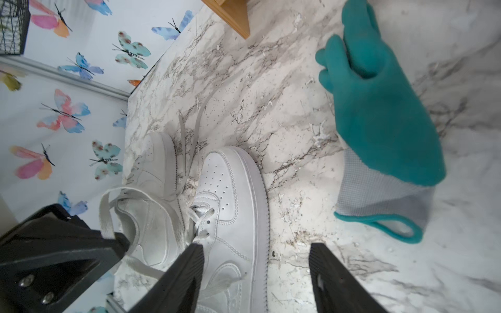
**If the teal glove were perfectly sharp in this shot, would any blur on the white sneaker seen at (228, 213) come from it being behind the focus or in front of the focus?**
behind the focus

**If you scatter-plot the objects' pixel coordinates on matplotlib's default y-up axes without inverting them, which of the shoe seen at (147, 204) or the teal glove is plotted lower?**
the teal glove

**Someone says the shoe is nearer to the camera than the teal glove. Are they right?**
no

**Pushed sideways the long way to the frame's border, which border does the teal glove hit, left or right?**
left

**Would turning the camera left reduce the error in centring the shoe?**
yes

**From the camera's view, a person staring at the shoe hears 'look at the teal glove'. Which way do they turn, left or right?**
right

